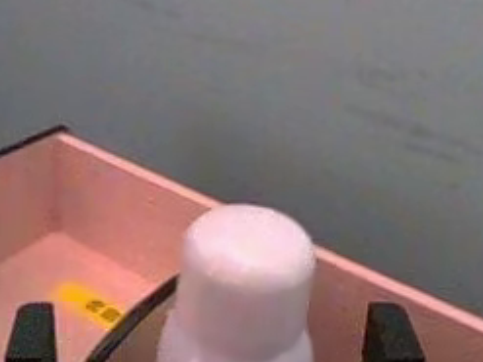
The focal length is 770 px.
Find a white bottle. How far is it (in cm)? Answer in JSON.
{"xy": [231, 335], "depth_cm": 19.5}
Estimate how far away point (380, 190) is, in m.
0.355
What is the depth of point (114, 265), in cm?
36.2
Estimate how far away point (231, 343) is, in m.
0.196
